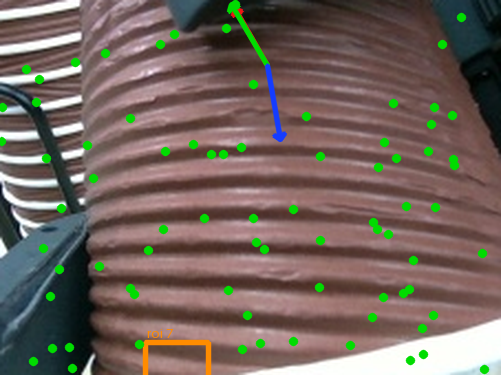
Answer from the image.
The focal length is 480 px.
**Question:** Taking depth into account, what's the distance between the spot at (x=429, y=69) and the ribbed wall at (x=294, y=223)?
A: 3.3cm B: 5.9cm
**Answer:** A

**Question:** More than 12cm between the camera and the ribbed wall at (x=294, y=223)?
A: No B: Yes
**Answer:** A

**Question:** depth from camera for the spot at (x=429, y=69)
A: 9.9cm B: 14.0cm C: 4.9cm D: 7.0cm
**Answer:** D

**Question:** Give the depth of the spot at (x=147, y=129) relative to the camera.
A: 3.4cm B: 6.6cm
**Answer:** B

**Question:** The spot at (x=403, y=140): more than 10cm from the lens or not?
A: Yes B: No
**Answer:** B

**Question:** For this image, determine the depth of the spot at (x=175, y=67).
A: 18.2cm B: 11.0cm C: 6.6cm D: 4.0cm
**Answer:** C

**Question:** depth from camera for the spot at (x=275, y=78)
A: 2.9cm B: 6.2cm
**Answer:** B

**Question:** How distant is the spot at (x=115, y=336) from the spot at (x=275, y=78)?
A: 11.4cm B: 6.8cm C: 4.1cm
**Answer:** C

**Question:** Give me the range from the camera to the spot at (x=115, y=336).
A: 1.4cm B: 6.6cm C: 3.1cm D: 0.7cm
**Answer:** B

